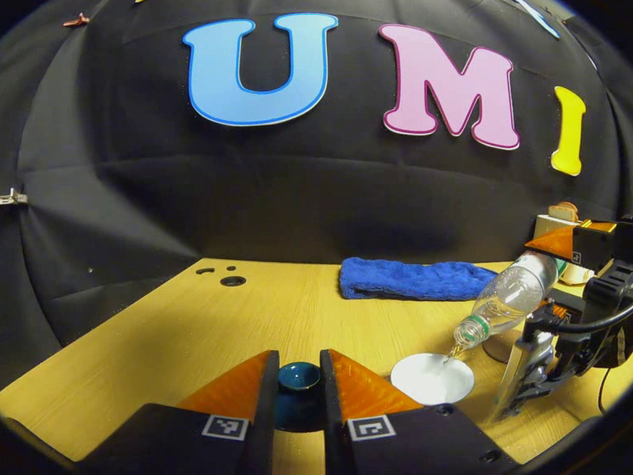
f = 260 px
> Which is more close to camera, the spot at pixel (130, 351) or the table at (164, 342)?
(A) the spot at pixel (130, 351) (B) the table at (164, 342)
(A) the spot at pixel (130, 351)
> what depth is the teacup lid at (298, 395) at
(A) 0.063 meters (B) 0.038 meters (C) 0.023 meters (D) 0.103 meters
(D) 0.103 meters
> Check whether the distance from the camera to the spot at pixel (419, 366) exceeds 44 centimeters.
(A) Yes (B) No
(B) No
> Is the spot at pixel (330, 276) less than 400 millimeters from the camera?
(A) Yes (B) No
(B) No
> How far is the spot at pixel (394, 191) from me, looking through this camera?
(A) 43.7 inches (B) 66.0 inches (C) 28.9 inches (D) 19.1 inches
(D) 19.1 inches
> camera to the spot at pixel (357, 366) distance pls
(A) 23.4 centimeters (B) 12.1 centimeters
(B) 12.1 centimeters
